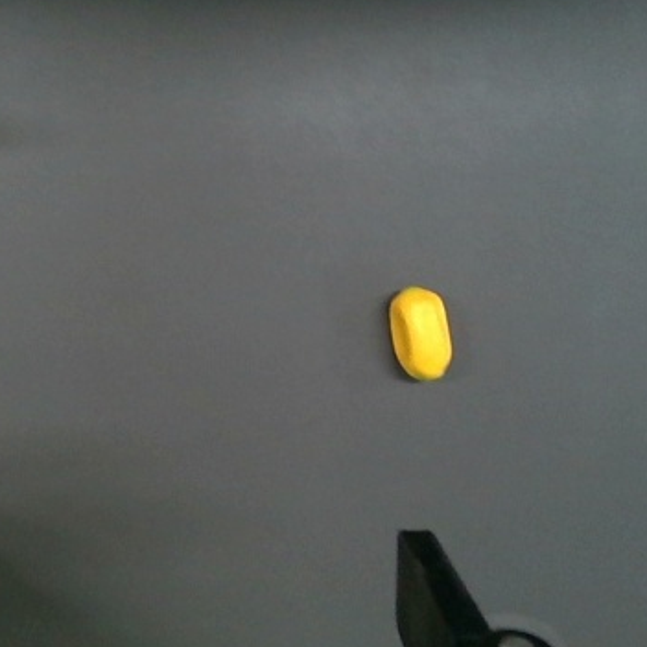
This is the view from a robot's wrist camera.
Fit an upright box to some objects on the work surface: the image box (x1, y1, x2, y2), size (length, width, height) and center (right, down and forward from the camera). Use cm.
1. yellow oval object: [389, 288, 452, 380], [7.5, 4.4, 4.3], [8.0, 0.6, 63.6] cm

